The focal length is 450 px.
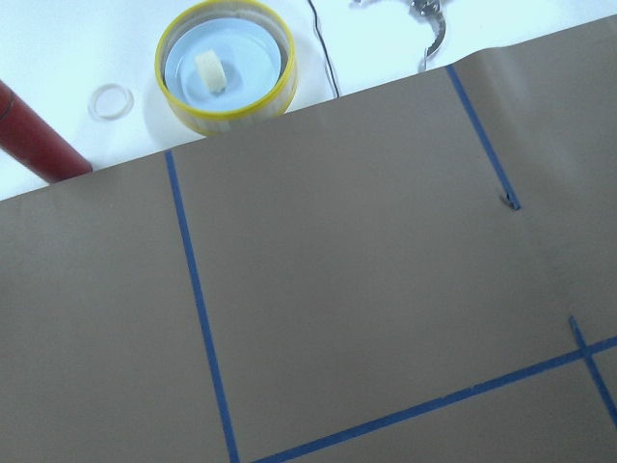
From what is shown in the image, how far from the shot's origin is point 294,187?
1.880ft

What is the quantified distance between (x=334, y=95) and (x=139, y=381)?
19.64 inches

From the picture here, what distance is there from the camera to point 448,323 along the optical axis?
510mm

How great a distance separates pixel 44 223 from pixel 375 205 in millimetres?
422

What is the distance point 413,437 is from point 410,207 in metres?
0.261

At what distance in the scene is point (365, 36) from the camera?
0.759m

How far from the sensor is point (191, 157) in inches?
23.41

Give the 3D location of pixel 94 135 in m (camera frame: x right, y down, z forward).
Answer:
(-0.330, -0.152, 0.692)

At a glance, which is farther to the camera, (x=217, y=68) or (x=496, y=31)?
(x=496, y=31)

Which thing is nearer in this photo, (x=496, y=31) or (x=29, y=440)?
(x=29, y=440)

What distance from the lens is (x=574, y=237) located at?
533 mm

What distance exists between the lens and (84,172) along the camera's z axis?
63.7 centimetres

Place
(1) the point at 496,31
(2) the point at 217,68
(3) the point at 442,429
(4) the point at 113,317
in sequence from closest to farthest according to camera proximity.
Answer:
(3) the point at 442,429 → (4) the point at 113,317 → (2) the point at 217,68 → (1) the point at 496,31

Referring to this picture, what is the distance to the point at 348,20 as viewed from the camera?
77.2cm

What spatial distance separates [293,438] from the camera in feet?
1.582

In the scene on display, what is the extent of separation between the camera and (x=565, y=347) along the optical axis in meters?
0.495

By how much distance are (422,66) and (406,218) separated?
1.028 feet

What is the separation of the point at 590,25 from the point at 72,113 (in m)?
0.779

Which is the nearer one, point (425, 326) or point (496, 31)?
point (425, 326)

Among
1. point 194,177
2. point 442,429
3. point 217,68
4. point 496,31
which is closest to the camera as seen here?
point 442,429

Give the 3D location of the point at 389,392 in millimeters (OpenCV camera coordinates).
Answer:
(89, 173, 492)

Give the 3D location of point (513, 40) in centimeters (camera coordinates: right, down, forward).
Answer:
(33.5, -31.7, 73.4)

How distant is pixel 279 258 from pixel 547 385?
329mm
